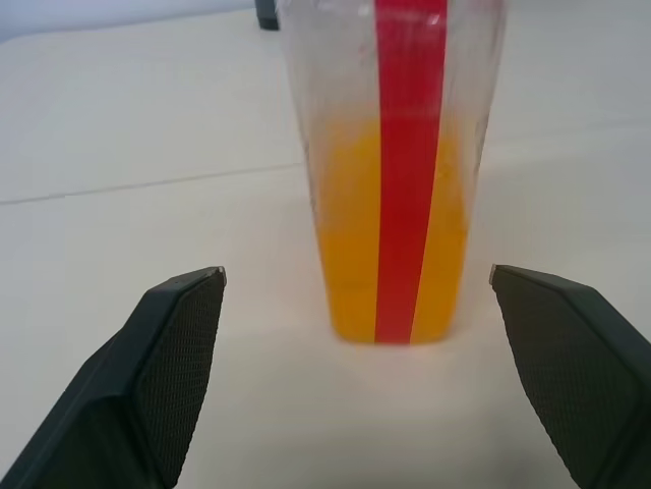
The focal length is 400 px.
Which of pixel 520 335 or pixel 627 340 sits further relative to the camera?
pixel 520 335

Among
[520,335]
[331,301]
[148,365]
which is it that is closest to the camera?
[148,365]

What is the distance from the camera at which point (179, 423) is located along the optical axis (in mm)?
72

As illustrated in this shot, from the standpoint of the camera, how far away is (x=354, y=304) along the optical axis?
0.425 feet

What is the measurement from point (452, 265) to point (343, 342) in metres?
0.050

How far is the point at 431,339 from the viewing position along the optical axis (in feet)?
0.454

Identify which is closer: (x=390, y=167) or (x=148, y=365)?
(x=148, y=365)

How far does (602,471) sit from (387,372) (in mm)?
75

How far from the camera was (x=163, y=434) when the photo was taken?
0.066 metres

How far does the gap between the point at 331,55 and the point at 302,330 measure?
0.095 meters

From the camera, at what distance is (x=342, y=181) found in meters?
0.102

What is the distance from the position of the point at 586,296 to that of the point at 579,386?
0.016 meters

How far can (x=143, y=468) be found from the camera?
0.206ft

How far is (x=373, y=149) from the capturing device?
0.094m

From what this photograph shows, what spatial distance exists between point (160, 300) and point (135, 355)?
0.013 m

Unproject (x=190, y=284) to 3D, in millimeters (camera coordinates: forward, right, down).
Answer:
(81, -27, 7)

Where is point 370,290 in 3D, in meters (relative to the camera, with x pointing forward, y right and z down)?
(0.124, 0.014, 0.013)

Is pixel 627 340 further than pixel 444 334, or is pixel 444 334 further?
pixel 444 334

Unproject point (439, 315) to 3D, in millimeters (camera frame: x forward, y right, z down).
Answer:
(130, 37, 22)

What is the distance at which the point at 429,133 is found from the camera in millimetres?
91

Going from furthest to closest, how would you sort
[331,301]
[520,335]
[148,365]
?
[331,301] > [520,335] > [148,365]

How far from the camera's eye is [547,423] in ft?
0.256
